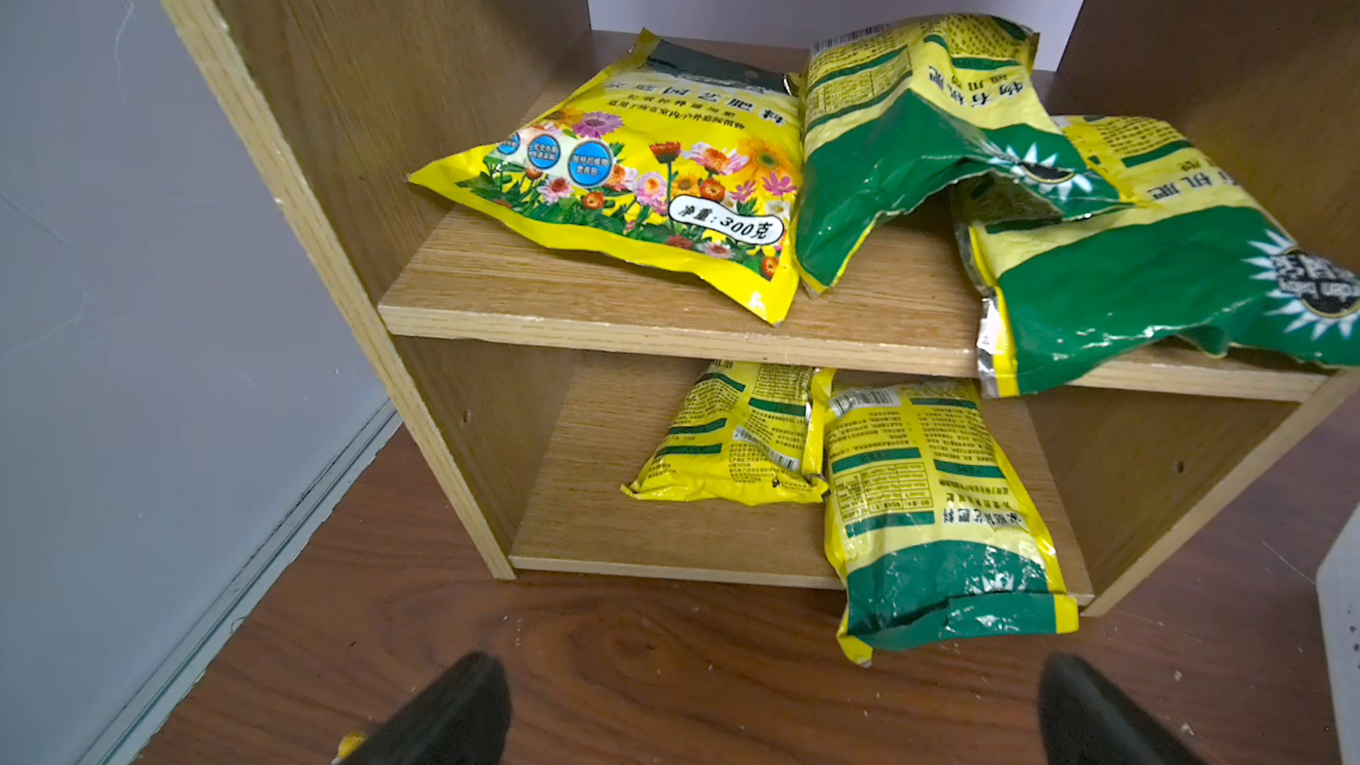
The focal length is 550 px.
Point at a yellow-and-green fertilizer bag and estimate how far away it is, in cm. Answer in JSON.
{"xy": [940, 549], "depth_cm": 26.6}
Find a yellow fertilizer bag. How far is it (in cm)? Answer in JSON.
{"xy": [743, 441], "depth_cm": 28.4}
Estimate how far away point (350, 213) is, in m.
0.157
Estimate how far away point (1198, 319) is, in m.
0.148
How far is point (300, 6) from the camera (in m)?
0.137
